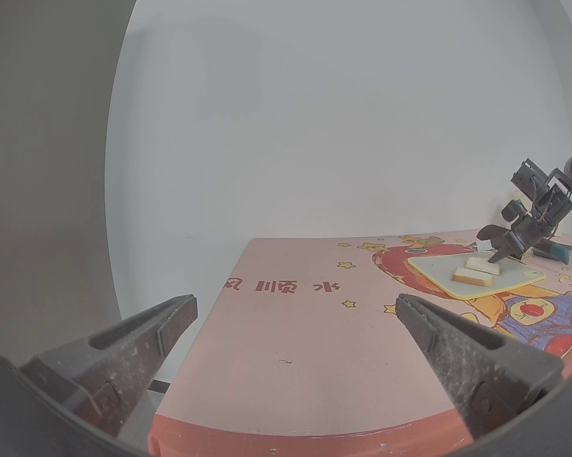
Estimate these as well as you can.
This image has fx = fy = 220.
Q1. depth from camera for pixel (470,296)
Answer in inches. A rough figure will do.
A1. 11 in.

Q2. Is distance camera to pixel (192,75) smaller than 40 in?
A2. Yes.

Q3. Can you tell me whether pixel (427,65) or pixel (297,358) is closer to the camera?
A3. Pixel (297,358).

Q4. How far back from the lens is pixel (270,229)? Answer in inches. A rough figure will do.
A4. 27 in.

Q5. Let me know the depth of pixel (341,277). Answer in inches. A rough figure will do.
A5. 16 in.

